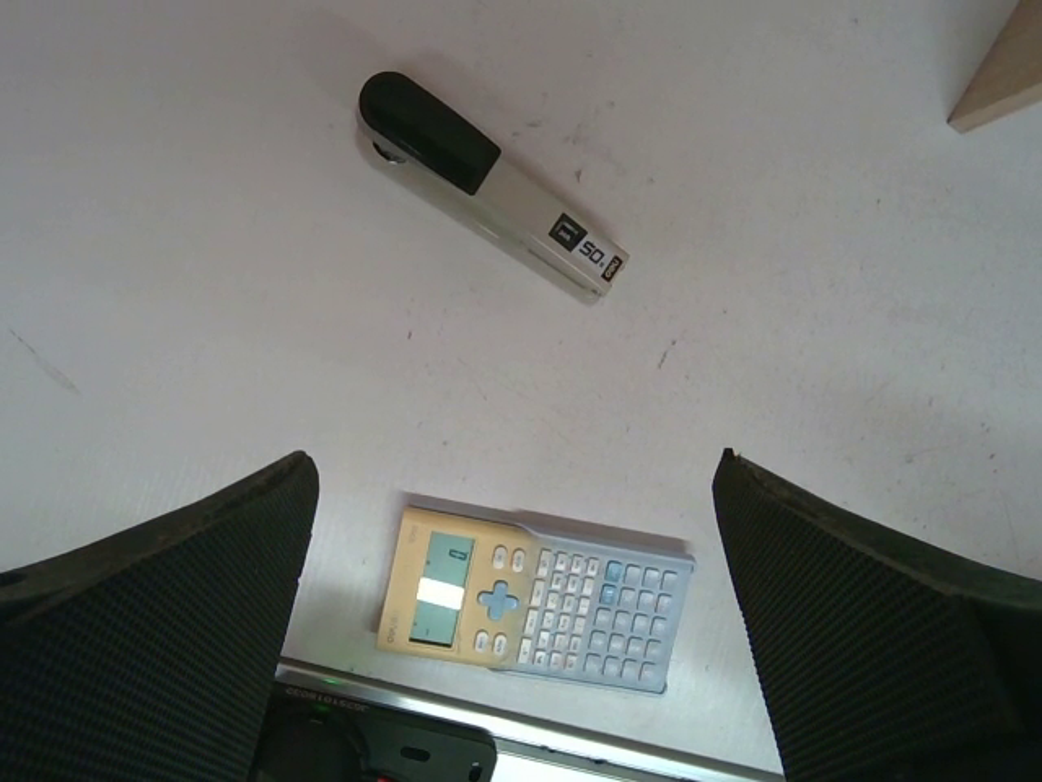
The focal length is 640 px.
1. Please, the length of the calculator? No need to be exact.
16 cm.
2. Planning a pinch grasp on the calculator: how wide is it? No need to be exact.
8 cm.
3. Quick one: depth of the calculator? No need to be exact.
34 cm.
